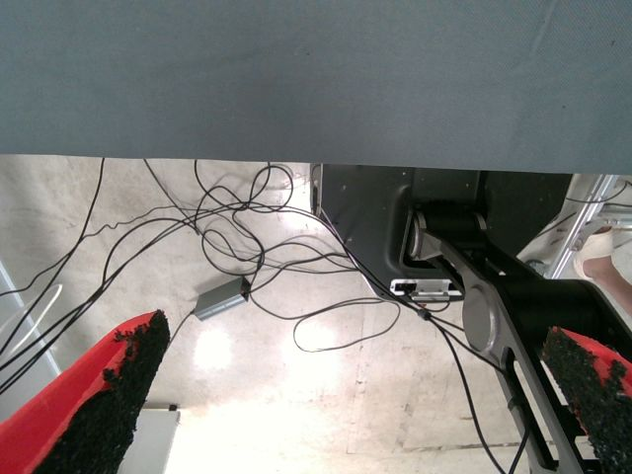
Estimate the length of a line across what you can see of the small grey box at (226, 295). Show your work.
True size: about 21.7 cm
Endpoints: (194, 310), (249, 286)
Size in the image = sqrt((249 - 194)^2 + (310 - 286)^2) = 60 px
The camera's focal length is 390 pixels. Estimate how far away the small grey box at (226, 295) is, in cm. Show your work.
Distance from the camera = focal length * true size / size in the image = 390 * 21.7 / 60 = 141.1 cm
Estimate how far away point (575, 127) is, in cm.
24.1
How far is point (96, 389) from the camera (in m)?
0.07
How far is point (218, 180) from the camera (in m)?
1.20
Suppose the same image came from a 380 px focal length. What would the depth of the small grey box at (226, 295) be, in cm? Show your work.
Distance from the camera = focal length * true size / size in the image = 380 * 21.7 / 60 = 137.4 cm
